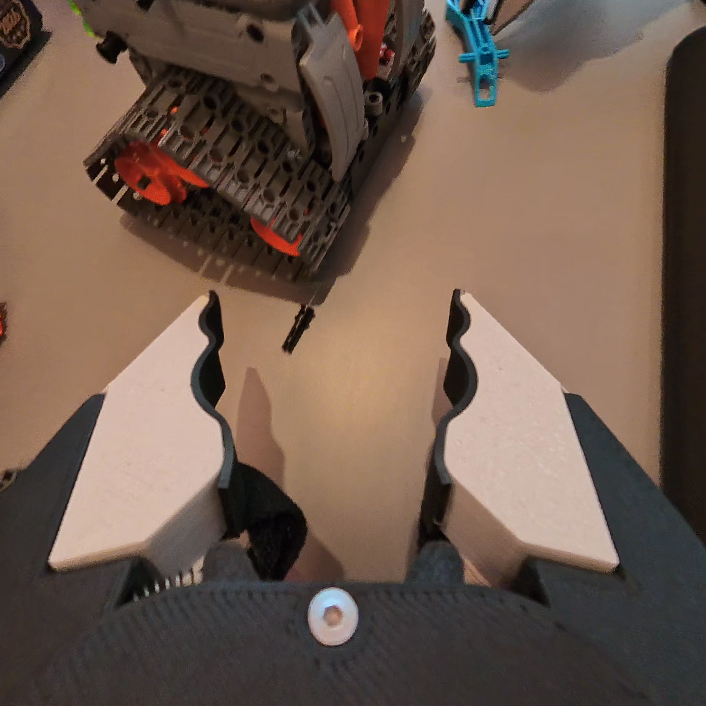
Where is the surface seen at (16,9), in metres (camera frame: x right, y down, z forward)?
(-0.221, -0.226, 0.247)

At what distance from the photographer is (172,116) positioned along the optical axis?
0.141 meters

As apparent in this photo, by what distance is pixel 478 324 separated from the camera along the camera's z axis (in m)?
0.112

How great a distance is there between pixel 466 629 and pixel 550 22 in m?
0.334

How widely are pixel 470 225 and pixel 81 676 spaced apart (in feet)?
0.700

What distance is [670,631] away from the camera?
0.055 metres

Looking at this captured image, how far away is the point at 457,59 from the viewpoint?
0.245 meters

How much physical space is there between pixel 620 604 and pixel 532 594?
0.011m

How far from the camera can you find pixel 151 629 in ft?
0.160

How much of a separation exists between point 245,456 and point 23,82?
0.970ft

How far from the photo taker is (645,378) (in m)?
0.182

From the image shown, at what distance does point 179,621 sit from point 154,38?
170mm

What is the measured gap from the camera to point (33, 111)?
24.6 cm

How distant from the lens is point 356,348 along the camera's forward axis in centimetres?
19.0

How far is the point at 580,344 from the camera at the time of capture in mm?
187

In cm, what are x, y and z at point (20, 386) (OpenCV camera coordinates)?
(-16.0, 1.5, 19.0)

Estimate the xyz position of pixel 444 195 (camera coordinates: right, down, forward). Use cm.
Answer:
(4.9, -8.5, 21.6)
